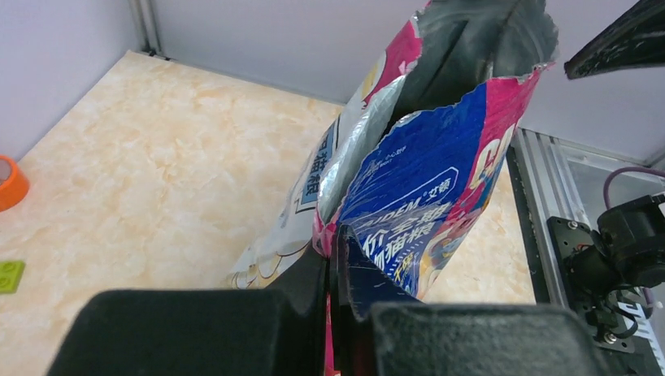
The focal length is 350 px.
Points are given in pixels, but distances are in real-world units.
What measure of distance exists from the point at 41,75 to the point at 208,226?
0.30m

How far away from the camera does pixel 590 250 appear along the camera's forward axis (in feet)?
1.55

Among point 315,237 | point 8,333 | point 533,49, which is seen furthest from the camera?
point 8,333

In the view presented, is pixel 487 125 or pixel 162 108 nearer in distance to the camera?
pixel 487 125

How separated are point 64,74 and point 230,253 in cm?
35.5

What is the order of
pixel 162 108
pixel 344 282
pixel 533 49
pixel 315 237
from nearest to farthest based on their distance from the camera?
pixel 344 282 → pixel 315 237 → pixel 533 49 → pixel 162 108

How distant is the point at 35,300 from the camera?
14.01 inches

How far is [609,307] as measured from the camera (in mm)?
469

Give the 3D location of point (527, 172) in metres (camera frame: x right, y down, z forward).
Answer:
(0.352, -0.028, 0.629)

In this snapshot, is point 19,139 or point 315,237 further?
point 19,139

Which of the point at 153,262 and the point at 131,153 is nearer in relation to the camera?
the point at 153,262

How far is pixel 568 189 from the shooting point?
61.8cm

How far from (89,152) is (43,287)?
0.19m

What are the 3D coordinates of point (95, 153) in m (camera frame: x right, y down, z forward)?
(-0.322, -0.047, 0.475)

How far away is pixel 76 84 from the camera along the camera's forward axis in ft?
1.70

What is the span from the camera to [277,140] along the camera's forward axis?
0.56 m

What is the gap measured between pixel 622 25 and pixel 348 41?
18.75 inches

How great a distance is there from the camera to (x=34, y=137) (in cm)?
46.6

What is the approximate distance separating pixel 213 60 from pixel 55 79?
0.895 feet

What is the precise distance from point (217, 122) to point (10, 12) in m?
0.26

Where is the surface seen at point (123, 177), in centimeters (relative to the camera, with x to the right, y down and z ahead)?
(-27.4, -1.4, 46.1)

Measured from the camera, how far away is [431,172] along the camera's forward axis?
0.15m

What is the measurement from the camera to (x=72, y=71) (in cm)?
50.6
